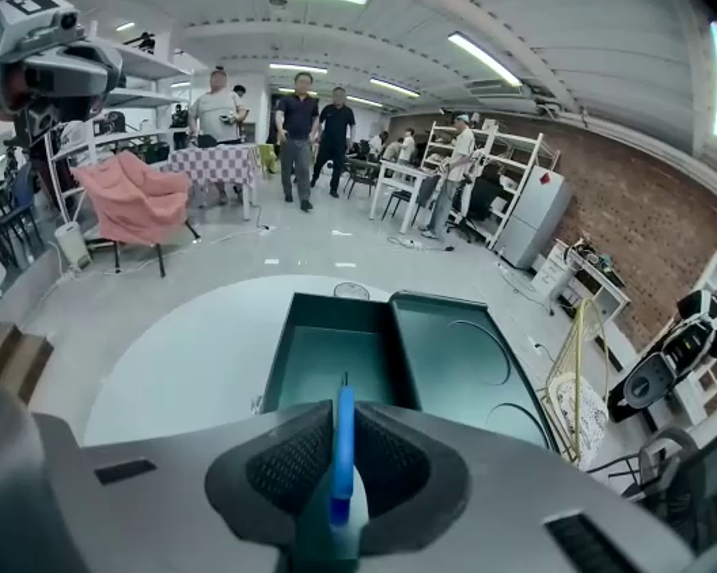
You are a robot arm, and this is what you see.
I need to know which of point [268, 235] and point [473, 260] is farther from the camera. point [473, 260]
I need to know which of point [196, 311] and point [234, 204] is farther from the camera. point [234, 204]
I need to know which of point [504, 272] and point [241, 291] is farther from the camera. point [504, 272]
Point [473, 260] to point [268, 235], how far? 9.2 ft
